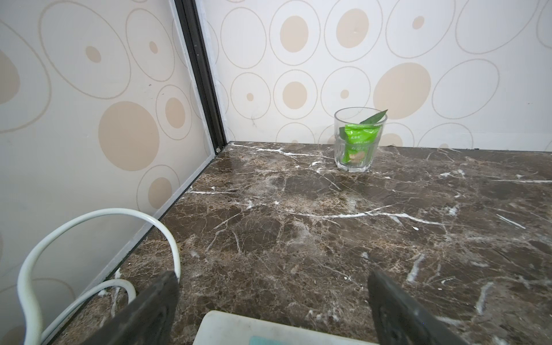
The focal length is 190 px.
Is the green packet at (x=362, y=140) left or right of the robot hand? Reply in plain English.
In the photo, the green packet at (x=362, y=140) is found to the right of the gripper.
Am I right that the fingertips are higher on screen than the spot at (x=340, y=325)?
Yes.
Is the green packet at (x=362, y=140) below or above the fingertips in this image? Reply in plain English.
In the image, the green packet at (x=362, y=140) is above the fingertips.
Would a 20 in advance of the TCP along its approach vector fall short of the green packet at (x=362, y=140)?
No
